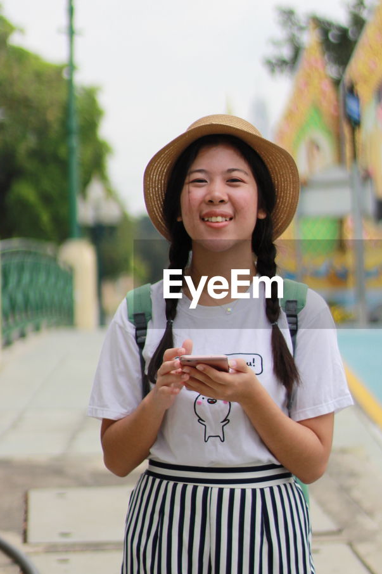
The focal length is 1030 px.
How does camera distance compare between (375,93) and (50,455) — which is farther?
(375,93)

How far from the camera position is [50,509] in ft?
17.6

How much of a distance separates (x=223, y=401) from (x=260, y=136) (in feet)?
1.90

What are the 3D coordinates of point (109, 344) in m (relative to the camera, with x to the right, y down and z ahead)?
(-0.18, 0.13, 2.26)

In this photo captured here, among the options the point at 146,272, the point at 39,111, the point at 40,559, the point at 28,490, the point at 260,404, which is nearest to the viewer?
the point at 260,404

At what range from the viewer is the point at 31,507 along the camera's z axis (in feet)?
17.7

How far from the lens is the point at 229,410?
2.14 m

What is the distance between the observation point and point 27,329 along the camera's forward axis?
43.8 ft

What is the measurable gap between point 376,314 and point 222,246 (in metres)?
23.4

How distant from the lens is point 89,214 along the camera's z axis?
22.6 m

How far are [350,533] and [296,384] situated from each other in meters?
3.09

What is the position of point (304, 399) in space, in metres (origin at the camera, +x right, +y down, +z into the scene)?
(0.24, 0.24, 2.18)

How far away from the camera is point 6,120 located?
33096mm

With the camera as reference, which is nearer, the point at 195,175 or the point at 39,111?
the point at 195,175

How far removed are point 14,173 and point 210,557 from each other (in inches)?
1396

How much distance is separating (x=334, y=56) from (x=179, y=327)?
160 ft

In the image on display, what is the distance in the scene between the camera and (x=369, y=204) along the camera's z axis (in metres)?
33.2

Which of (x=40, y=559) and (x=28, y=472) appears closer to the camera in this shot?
(x=40, y=559)

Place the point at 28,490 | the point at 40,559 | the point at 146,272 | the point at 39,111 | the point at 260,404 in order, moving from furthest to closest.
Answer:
the point at 39,111 → the point at 28,490 → the point at 40,559 → the point at 146,272 → the point at 260,404

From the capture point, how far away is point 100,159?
3832 centimetres

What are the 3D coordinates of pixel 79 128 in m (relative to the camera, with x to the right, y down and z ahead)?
(-4.03, -5.71, 37.21)

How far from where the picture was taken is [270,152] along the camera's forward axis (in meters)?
2.27

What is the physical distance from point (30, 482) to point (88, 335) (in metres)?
8.23
